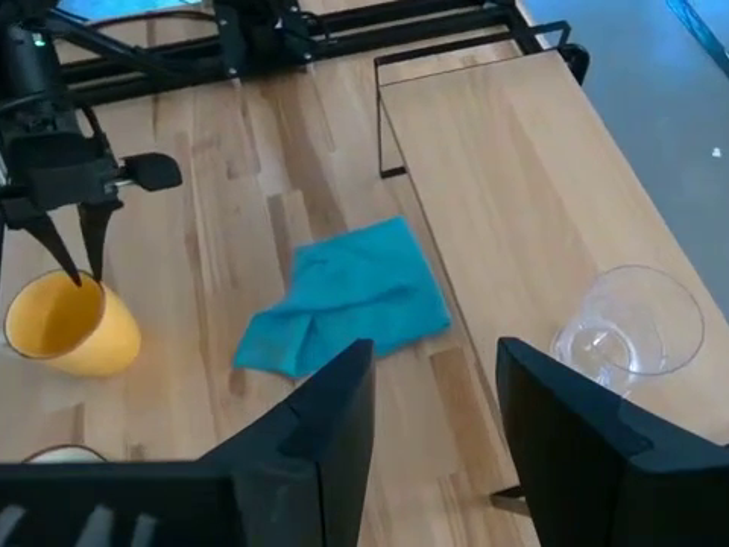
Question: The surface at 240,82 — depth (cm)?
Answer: 73.2

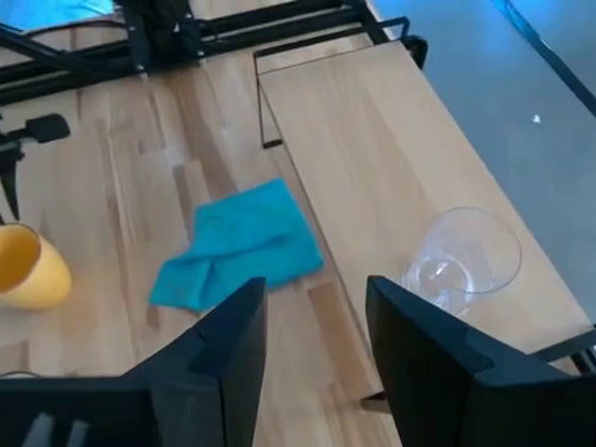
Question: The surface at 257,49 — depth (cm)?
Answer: 75.5

